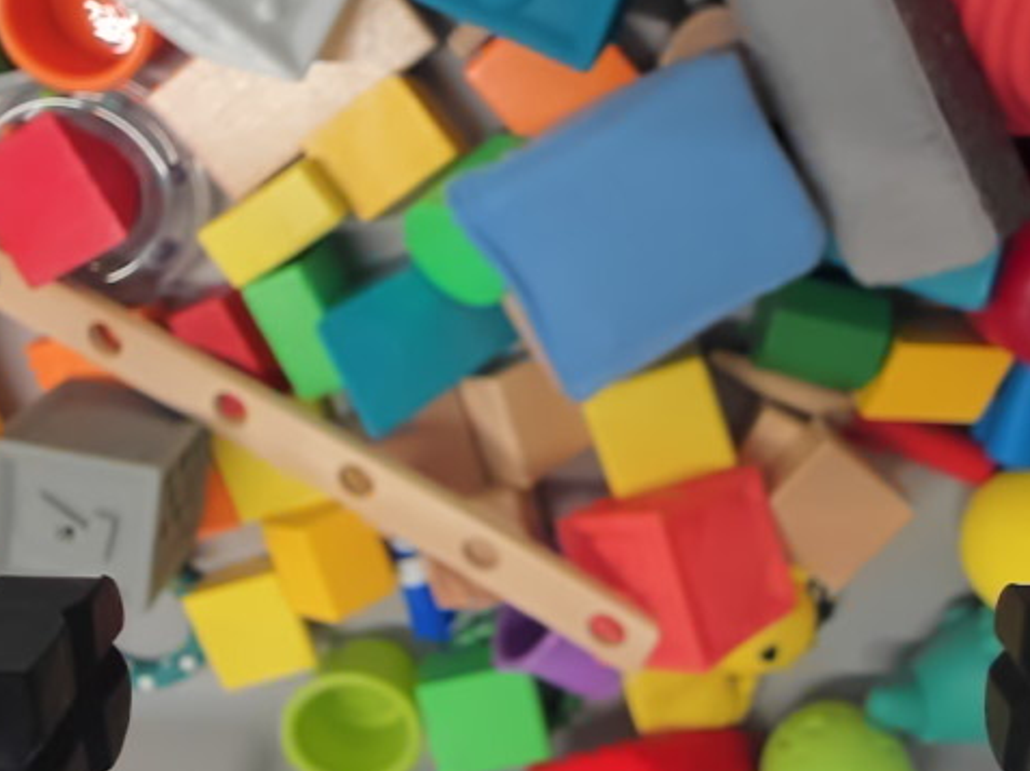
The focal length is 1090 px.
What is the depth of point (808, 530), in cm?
39.6
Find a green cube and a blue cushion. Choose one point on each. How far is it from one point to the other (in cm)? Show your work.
Green cube: pixel (480, 720), depth ≈ 44.2 cm
Blue cushion: pixel (635, 217), depth ≈ 33.1 cm
Offset across the image ≈ 20.1 cm
Depth offset = 44.2 - 33.1 = 11.1 cm
Distance = √(offset across the image² + depth offset²) = √(20.1² + 11.1²) = 23.0 cm
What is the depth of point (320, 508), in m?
0.416
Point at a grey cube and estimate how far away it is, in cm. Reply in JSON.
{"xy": [91, 489], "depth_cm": 36.1}
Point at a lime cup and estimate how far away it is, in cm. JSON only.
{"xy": [353, 726], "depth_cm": 46.1}
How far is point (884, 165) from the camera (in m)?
0.316
